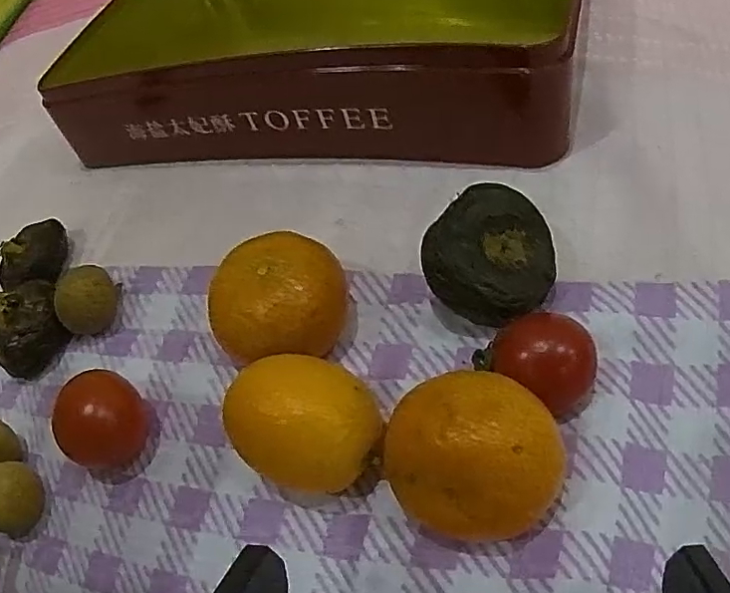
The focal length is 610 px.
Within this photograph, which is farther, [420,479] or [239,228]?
[239,228]

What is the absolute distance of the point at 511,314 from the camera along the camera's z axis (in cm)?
17.0

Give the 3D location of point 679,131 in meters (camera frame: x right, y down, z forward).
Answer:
(0.117, -0.068, 0.209)

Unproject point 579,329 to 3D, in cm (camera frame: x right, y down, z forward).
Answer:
(5.5, 0.8, 15.2)

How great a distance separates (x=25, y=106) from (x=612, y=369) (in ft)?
1.279

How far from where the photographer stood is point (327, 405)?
5.83 inches

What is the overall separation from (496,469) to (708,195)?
134mm

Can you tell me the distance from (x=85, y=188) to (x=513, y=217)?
8.19 inches

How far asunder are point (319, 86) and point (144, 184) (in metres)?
0.100

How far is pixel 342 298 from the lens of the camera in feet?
0.586

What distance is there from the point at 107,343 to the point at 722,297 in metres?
0.210

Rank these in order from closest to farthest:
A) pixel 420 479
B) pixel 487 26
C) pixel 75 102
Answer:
pixel 420 479
pixel 75 102
pixel 487 26

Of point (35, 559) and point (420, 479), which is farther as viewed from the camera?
point (35, 559)

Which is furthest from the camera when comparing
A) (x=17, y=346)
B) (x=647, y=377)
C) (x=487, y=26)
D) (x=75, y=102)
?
(x=487, y=26)

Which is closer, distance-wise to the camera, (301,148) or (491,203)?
(491,203)

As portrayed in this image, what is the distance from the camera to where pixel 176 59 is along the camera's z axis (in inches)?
12.72

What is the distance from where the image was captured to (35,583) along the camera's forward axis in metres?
0.169

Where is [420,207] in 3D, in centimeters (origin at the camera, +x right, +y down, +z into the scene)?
(1.9, -3.1, 21.2)

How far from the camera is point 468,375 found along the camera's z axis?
140 mm

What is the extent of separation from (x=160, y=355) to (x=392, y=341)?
0.269 feet

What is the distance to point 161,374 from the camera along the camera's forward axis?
0.657ft

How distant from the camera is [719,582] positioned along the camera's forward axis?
3.02 inches

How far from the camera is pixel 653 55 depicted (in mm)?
239
